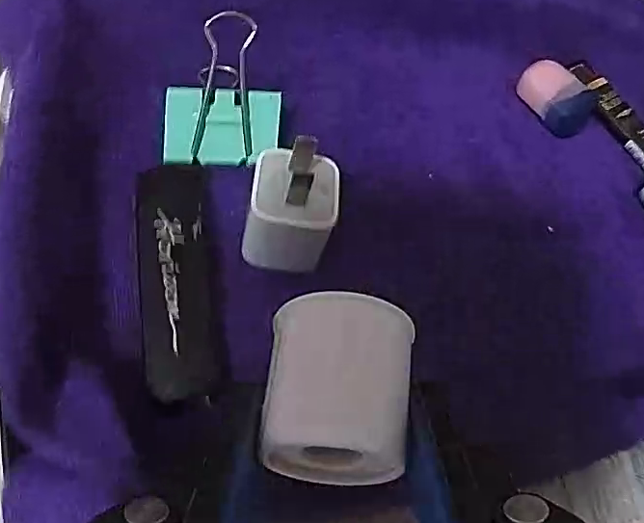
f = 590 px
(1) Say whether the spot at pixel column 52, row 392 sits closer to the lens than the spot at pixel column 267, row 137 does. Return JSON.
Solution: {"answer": true}
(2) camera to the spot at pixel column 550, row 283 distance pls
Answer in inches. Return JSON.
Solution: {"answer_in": 8.5}
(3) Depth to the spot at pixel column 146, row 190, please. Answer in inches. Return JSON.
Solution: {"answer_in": 7.3}
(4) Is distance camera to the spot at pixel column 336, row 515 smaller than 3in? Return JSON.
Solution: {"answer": false}
